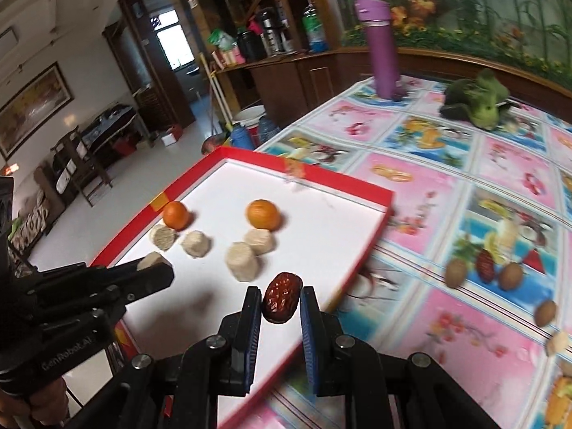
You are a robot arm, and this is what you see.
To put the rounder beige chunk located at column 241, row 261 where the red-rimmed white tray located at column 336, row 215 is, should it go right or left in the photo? right
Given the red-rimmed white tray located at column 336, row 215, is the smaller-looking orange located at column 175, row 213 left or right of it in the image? left
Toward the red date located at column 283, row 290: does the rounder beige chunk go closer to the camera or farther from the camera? closer
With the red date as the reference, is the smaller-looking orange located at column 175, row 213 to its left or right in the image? left
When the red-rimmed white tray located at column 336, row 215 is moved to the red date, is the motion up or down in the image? down
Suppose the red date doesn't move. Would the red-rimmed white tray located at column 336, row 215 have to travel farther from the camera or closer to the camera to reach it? closer
